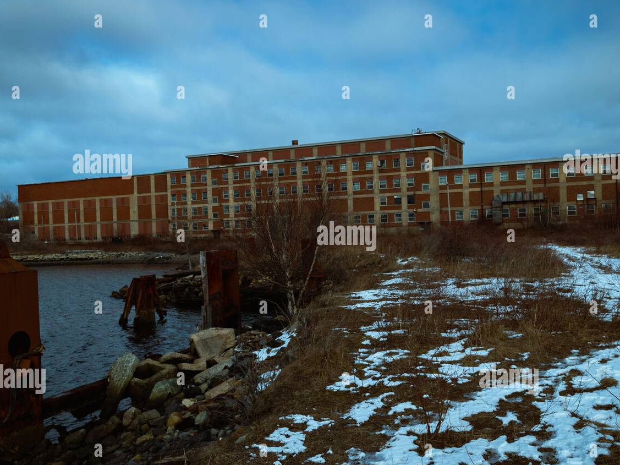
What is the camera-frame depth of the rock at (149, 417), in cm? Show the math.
Edges: (138, 419), (160, 413)
Physical size across the line of sight ~ 36.5 cm
Apparent size = sqrt((160 - 138)**2 + (419 - 413)**2) = 23 px
Focal length ~ 460 px
Distance = focal length * physical size / apparent size = 460 * 36.5 / 23 = 730.0 cm
